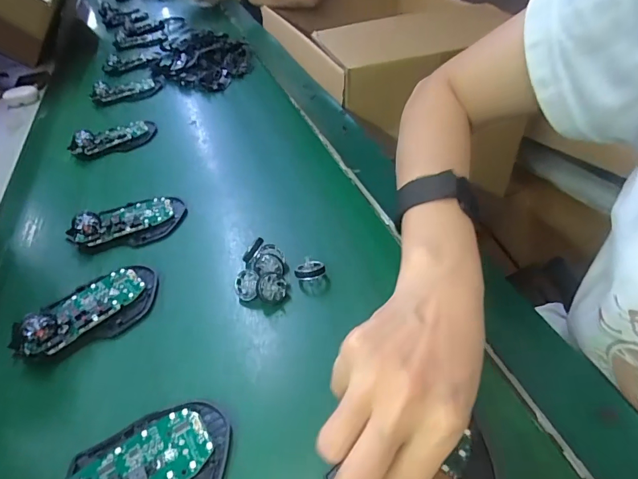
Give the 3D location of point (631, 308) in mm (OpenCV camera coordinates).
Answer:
(170, 37, 220)

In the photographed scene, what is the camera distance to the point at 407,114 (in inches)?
14.33

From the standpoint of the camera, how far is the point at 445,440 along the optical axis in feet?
0.588

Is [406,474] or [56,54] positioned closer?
[406,474]

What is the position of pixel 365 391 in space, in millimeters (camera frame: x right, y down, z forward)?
(22, 71, 189)

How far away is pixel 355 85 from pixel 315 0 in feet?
1.930

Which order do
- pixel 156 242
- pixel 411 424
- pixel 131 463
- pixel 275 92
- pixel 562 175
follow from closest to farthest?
pixel 411 424 → pixel 131 463 → pixel 156 242 → pixel 275 92 → pixel 562 175

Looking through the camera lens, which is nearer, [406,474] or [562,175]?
[406,474]

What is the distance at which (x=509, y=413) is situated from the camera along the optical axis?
0.326 meters

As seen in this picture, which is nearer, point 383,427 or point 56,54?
point 383,427

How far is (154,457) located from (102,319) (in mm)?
137

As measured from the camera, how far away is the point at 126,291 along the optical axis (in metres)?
0.362

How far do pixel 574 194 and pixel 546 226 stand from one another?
0.118 m

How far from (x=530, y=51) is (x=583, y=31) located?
33mm

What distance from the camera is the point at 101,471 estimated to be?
0.251m

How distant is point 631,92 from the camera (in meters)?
0.239

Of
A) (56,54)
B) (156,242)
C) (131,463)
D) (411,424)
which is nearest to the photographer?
(411,424)

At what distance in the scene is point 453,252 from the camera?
9.43 inches

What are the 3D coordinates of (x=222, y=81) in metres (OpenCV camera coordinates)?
(-0.177, -0.288, 0.739)

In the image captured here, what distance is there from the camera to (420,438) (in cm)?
18.0

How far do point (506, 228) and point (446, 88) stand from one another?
0.801 m

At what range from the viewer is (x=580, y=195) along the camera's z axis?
35.71 inches

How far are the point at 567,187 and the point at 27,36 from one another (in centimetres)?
129.3
